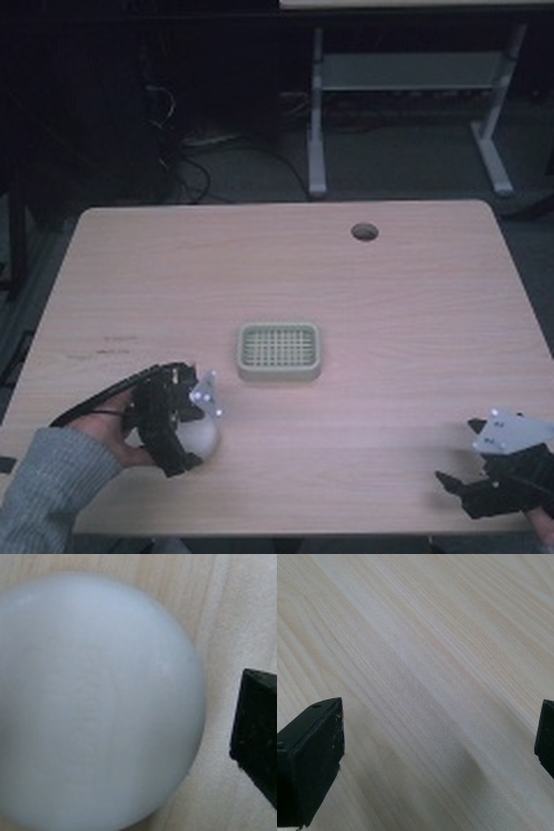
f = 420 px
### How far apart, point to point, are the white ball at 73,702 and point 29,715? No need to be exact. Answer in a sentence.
That's roughly 1 cm.

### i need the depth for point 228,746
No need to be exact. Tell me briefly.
14 cm.

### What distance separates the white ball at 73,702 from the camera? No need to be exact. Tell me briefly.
10 cm, roughly.

